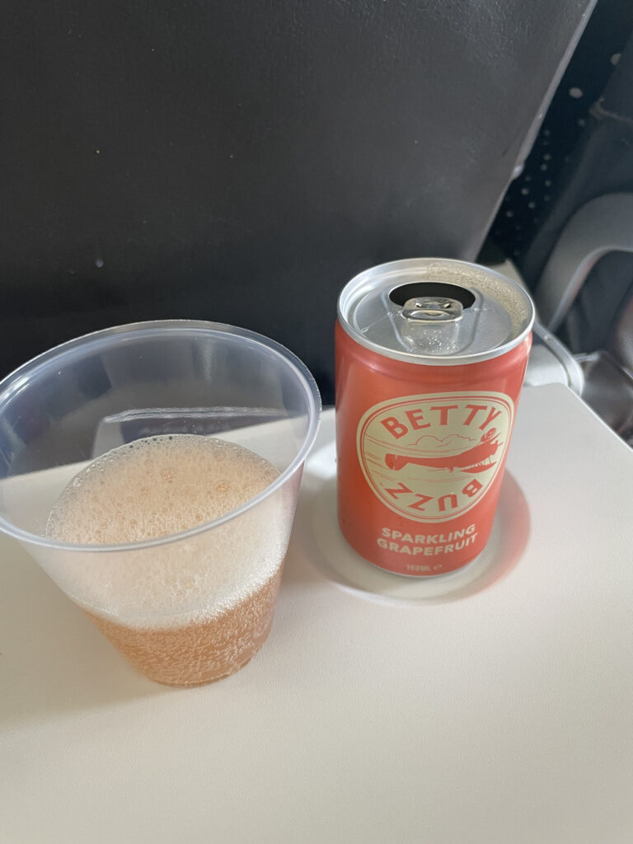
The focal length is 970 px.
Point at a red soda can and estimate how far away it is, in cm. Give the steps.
Location: (424, 408)
Opposite edges: (410, 574), (440, 258)
Span in pixels = sqrt((440 - 410)**2 + (574 - 258)**2) = 317 px
Physical span ~ 8.7 cm
Distance = focal length * physical span / span in pixels = 970 * 8.7 / 317 = 26.6 cm
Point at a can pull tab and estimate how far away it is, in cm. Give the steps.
Location: (432, 310)
Opposite edges: (402, 309), (462, 310)
Span in pixels = sqrt((462 - 402)**2 + (310 - 309)**2) = 60 px
Physical span ~ 1.6 cm
Distance = focal length * physical span / span in pixels = 970 * 1.6 / 60 = 25.9 cm
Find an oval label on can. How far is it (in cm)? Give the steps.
Location: (433, 452)
Opposite edges: (364, 475), (512, 423)
Span in pixels = sqrt((512 - 364)**2 + (475 - 423)**2) = 157 px
Physical span ~ 4.2 cm
Distance = focal length * physical span / span in pixels = 970 * 4.2 / 157 = 25.9 cm
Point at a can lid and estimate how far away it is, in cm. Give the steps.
Location: (434, 311)
Opposite edges: (339, 306), (532, 316)
Span in pixels = sqrt((532 - 339)**2 + (316 - 306)**2) = 193 px
Physical span ~ 5.4 cm
Distance = focal length * physical span / span in pixels = 970 * 5.4 / 193 = 27.1 cm
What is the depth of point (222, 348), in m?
0.29
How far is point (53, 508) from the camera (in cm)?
28.4
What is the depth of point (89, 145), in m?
0.28
